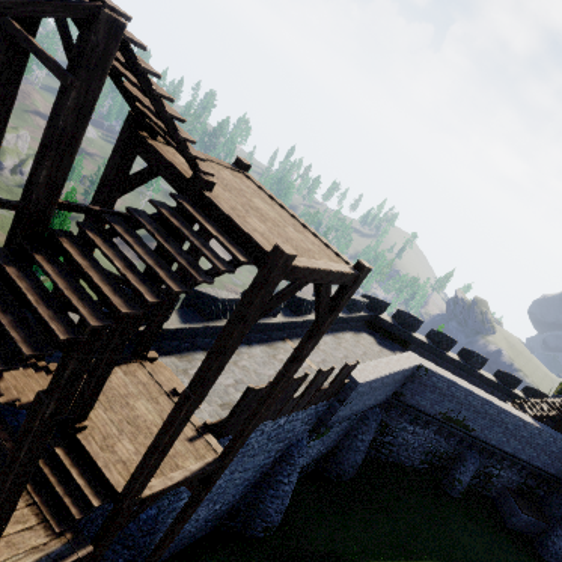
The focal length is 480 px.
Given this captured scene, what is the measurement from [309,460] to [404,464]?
27.3ft

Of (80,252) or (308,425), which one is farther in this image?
(308,425)

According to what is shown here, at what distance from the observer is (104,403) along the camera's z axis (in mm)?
11320

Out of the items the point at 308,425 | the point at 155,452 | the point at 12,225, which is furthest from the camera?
the point at 308,425

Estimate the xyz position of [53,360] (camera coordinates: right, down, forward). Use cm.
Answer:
(-572, 212, 1247)

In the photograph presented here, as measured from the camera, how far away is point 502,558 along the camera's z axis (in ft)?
85.2

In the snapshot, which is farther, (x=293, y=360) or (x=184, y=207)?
(x=293, y=360)

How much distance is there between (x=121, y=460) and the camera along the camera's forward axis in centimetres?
1008

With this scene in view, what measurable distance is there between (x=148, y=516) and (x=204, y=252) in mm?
9704

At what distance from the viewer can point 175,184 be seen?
8587 mm

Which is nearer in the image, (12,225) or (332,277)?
(12,225)

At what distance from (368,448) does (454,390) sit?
21.4ft

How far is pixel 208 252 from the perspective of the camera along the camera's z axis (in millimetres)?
7311

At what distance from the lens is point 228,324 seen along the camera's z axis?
780 cm

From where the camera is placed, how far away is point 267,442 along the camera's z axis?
56.9 feet

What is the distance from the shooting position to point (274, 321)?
19.8 metres

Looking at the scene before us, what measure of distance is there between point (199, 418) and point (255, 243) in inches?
310

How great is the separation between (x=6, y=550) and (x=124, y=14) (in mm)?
8318

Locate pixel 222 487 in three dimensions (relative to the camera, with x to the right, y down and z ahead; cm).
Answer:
(-218, 772, 1711)

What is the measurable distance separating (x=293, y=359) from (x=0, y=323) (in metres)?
6.05

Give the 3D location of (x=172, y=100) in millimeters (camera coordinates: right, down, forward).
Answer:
(-1415, -2332, 7042)

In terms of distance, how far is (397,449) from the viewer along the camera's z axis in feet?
95.6

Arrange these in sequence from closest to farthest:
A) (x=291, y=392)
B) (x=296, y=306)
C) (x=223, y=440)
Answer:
(x=223, y=440)
(x=291, y=392)
(x=296, y=306)
